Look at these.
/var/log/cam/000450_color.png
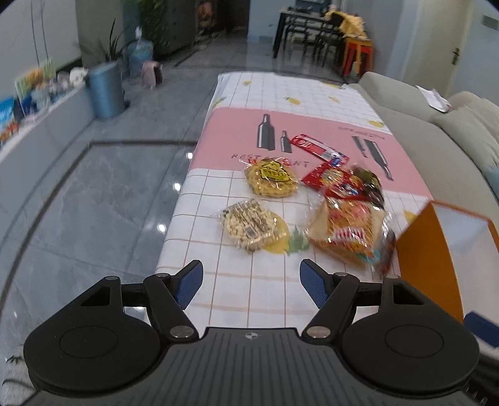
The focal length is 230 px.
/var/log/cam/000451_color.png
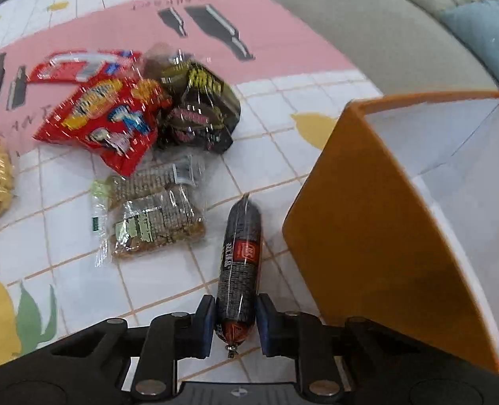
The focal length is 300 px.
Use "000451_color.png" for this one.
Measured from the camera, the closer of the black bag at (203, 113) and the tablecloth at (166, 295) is the tablecloth.
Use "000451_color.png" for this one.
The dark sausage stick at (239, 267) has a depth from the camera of 15.2 cm.
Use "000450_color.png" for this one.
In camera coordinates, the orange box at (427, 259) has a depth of 25.4 cm.
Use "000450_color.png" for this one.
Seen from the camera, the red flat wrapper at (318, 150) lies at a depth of 50.5 cm.
